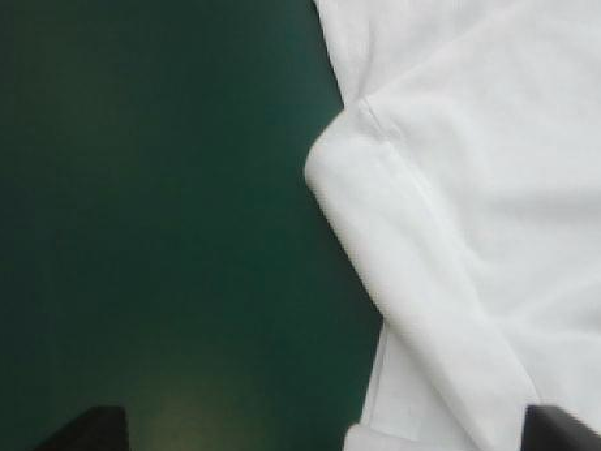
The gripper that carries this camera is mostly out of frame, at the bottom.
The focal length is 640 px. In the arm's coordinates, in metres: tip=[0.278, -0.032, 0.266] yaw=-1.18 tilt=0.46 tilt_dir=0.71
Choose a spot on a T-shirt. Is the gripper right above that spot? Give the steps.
T-shirt: pixel (526, 176)
Where the gripper would land: (389, 375)
Error right in the image ≈ 0.068 m
Error up in the image ≈ 0.092 m
Image right, in the arm's axes = (cos(yaw), sin(yaw)) = (cos(-1.18), sin(-1.18)) = (0.381, -0.925)
Image up, in the arm's axes = (-sin(yaw), cos(yaw)) = (0.925, 0.381)
Move = error right × image right + error up × image up = 0.068 × (0.381, -0.925) + 0.092 × (0.925, 0.381) = (0.111, -0.028) m
Target = tip + move = (0.278, -0.032) + (0.111, -0.028) = (0.389, -0.060) m
Length of the move = √(0.111² + (-0.028)²) = 0.114 m
Lined up (within 0.02 m)? 0.114 ≥ 0.02, so no
